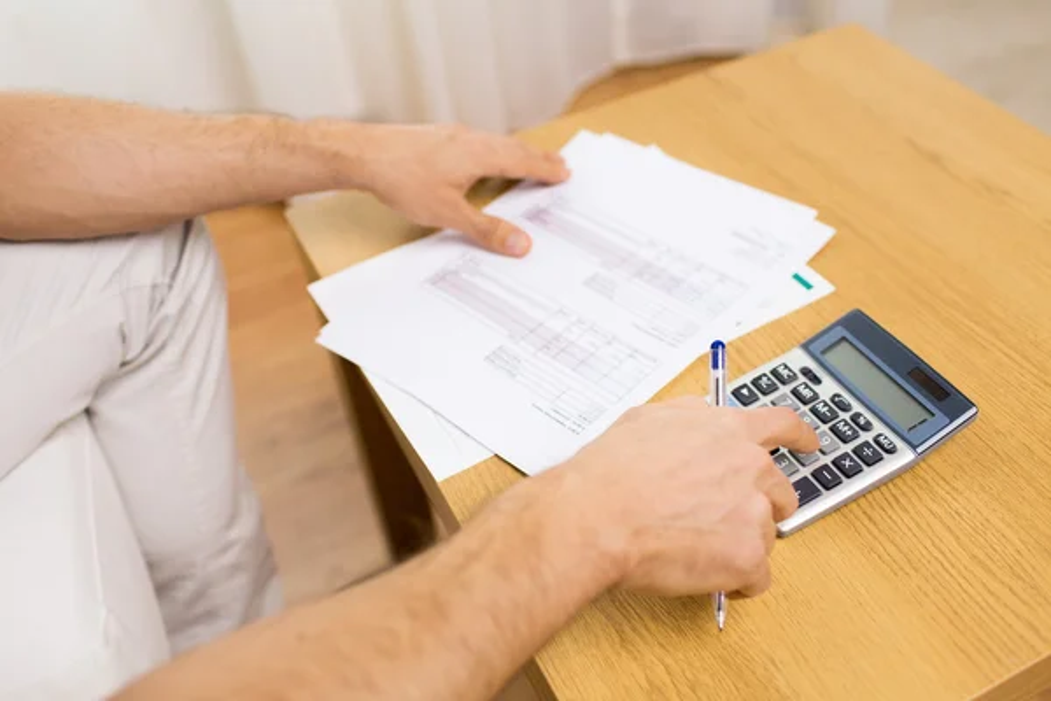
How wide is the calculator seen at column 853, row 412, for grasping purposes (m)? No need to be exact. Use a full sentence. The calculator seen at column 853, row 412 measures 0.09m across.
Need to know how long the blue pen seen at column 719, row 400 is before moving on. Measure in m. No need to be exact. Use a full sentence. The object referred to as the blue pen seen at column 719, row 400 is roughly 0.13m long.
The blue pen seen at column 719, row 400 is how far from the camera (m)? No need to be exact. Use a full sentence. Looking through the camera, the blue pen seen at column 719, row 400 is about 0.70m away.
